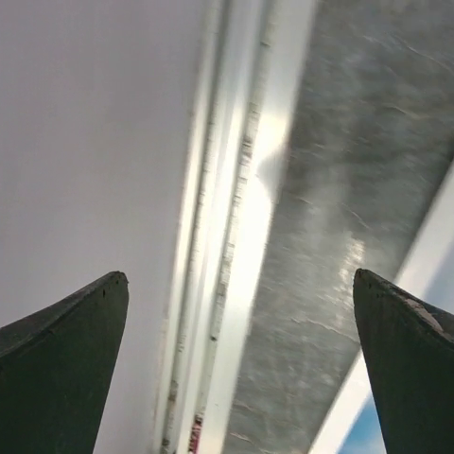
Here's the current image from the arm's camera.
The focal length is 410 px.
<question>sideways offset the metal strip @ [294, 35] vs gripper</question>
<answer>right: 2.9 cm</answer>
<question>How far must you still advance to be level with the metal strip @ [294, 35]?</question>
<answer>12.6 cm</answer>
